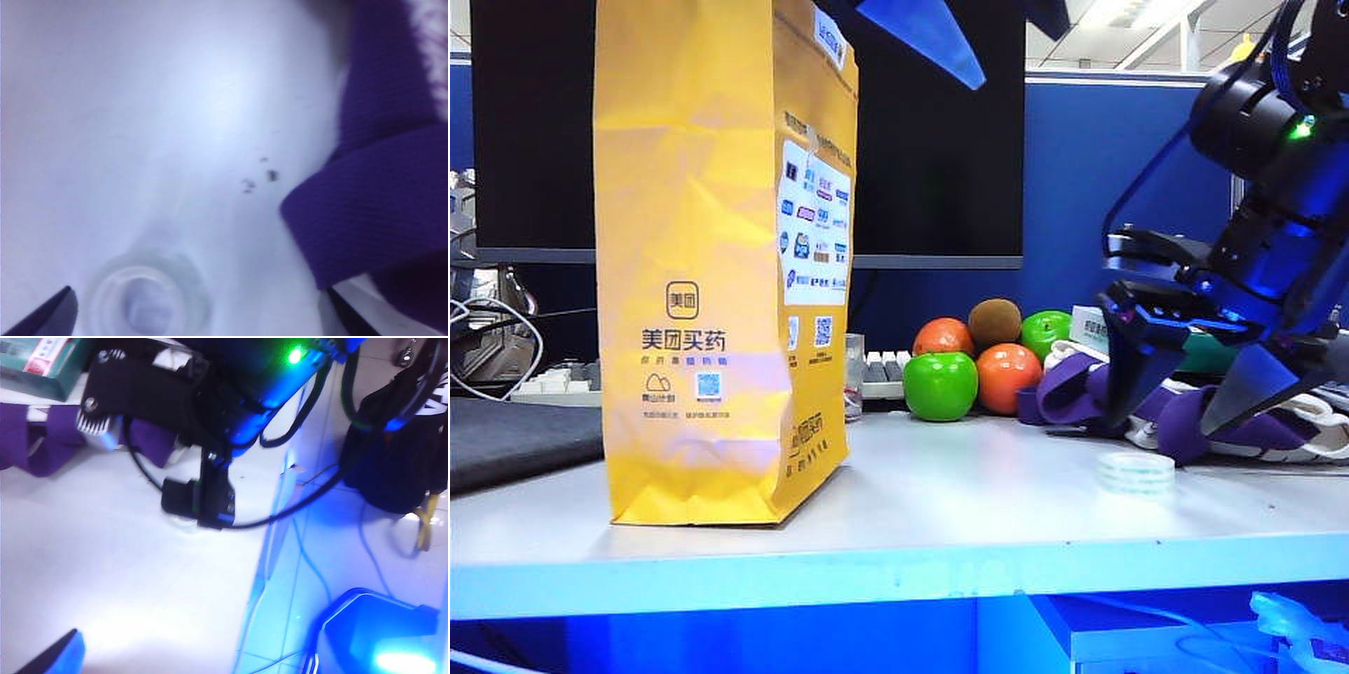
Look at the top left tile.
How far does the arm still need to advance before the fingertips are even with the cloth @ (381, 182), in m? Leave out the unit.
0.009

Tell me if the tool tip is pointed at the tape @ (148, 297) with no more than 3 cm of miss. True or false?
false

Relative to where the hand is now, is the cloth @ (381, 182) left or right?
right

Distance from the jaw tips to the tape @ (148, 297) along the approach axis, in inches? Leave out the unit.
1.0

